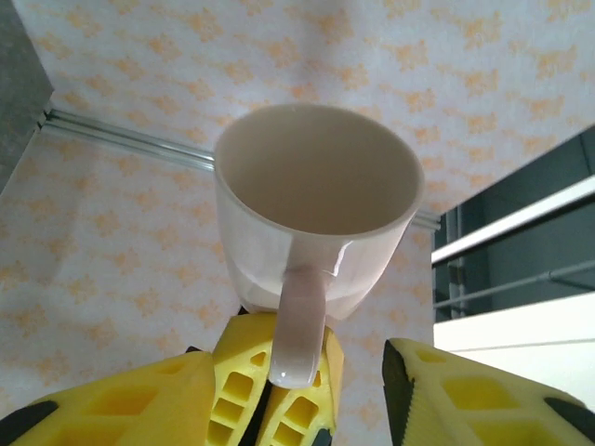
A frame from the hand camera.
Operator: Can you measure the spot at pixel x=454, y=250 to the spot at pixel x=413, y=124? I need it in inches. Digits only.
Robot: 82.1
Operator: Out of the spot at pixel x=420, y=76 and the spot at pixel x=496, y=359, which one is the farther away?
Robot: spot at pixel x=496, y=359
Operator: What is the depth value of the spot at pixel x=454, y=250? I need it in inches. Digits only.
Robot: 99.2
Operator: how far is the spot at pixel x=420, y=76 from the spot at pixel x=496, y=359 in real life
I need it in inches. Digits only.
Robot: 78.4
Operator: From where this photo was taken, how far away is the spot at pixel x=209, y=389? I need it in inches. Digits only.
Robot: 3.6
